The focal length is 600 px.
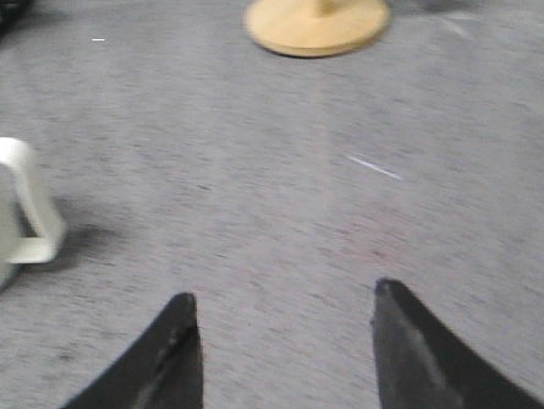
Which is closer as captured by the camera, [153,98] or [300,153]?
[300,153]

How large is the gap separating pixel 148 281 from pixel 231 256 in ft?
0.154

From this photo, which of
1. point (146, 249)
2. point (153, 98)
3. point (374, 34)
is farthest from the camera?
point (374, 34)

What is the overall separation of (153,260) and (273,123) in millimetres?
147

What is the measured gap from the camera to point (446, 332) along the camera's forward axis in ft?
0.309

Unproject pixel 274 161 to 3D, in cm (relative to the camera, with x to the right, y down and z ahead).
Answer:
(0.2, -2.9, 40.3)

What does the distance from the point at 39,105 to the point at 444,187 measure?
1.058 feet

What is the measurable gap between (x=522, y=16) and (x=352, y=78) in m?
0.180

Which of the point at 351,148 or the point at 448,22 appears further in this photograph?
the point at 448,22

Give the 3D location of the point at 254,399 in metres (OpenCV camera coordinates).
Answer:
(-0.008, 0.086, 0.274)

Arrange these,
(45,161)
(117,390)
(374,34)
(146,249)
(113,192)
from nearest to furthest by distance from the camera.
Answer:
1. (117,390)
2. (146,249)
3. (113,192)
4. (45,161)
5. (374,34)

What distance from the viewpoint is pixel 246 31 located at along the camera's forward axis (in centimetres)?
55.7

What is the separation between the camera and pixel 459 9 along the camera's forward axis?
55.1 centimetres

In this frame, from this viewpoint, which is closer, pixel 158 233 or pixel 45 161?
pixel 158 233

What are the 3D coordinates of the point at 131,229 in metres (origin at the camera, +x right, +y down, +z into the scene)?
(-0.084, 0.015, 0.365)

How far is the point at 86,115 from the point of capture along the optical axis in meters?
0.467

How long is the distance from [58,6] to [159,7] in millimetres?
115

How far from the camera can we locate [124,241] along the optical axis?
1.171ft

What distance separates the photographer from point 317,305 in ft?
1.016

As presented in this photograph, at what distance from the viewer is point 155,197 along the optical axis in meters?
0.385

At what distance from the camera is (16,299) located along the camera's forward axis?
331 mm

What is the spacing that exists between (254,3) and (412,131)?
0.268 meters

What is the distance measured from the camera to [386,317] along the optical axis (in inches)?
4.04
